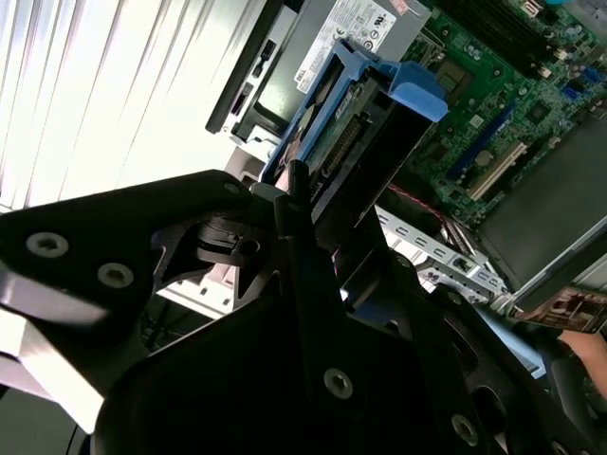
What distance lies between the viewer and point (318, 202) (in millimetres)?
139

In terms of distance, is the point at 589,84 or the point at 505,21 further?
the point at 589,84

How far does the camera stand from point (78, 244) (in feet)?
0.23

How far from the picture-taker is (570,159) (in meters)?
0.42

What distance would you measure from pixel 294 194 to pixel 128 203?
0.05 metres

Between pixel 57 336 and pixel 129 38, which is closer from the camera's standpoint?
pixel 57 336

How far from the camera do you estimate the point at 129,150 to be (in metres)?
0.48

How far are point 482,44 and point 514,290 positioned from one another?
10.43 inches

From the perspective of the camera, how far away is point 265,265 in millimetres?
103

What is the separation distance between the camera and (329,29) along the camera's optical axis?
0.26 meters

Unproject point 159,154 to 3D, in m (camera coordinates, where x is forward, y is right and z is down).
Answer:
(0.483, -0.184, -0.093)

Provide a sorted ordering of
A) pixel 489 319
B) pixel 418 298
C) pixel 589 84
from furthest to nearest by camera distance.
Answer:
pixel 489 319 > pixel 589 84 > pixel 418 298

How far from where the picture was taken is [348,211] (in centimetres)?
13.8

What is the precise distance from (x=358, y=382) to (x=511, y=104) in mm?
446

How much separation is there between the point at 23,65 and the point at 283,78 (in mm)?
352

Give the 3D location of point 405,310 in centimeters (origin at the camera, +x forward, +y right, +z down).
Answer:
(9.7, 2.7, 2.2)

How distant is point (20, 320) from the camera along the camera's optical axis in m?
0.07
